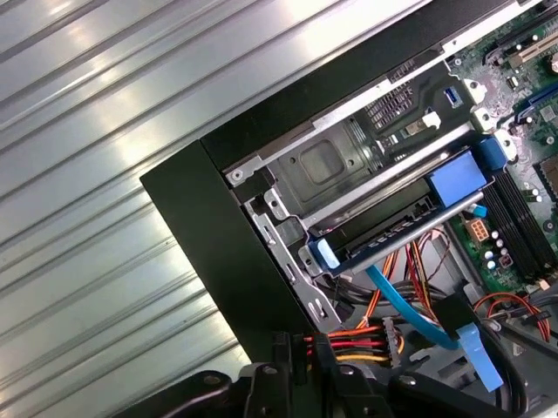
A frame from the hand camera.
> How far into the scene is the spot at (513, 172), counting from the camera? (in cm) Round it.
33 cm.
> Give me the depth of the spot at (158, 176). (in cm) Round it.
17 cm.
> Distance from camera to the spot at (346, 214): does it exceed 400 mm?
Nope.
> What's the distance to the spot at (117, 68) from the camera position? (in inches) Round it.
13 in.
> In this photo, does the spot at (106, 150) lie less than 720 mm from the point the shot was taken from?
Yep.
